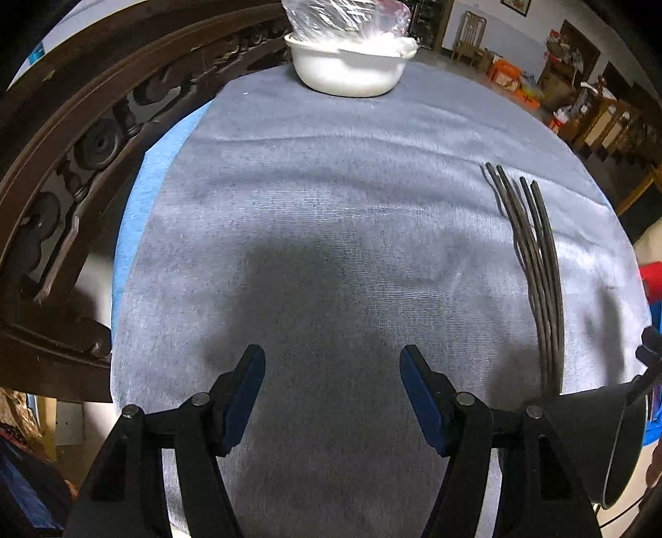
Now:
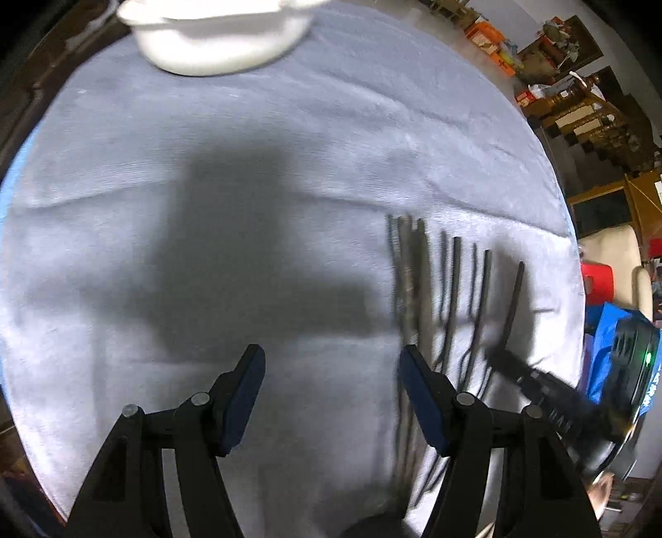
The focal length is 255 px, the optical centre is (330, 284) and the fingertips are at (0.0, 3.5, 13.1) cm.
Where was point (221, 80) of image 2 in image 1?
[359, 100]
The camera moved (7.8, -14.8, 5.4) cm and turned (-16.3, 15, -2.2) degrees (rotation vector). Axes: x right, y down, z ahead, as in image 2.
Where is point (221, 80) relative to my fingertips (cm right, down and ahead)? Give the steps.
Match in image 1: (359, 100)
Lens distortion: too large to triangulate
Depth ≈ 14.3 cm
Right of the camera ≈ -8.9 cm
Down from the camera ≈ -16.8 cm
Offset = (right, down, depth) - fingertips = (-8.9, -16.8, 14.3) - (0.0, 3.5, 13.1) = (-8.9, -20.3, 1.2) cm
If I closed now, would that point be between the fingertips? no
